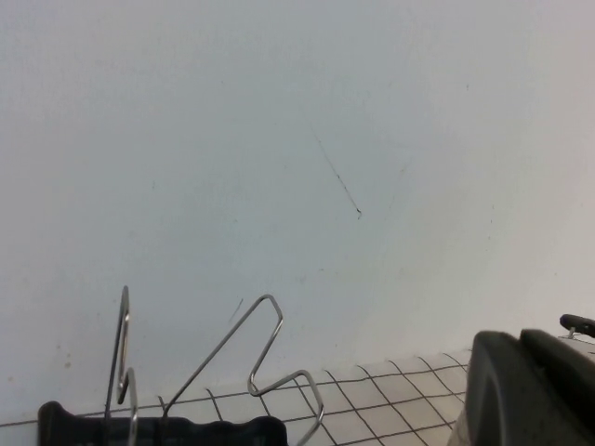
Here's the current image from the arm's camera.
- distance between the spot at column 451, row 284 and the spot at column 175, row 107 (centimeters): 41.4
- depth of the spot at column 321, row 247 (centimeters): 55.4
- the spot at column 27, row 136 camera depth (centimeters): 37.4
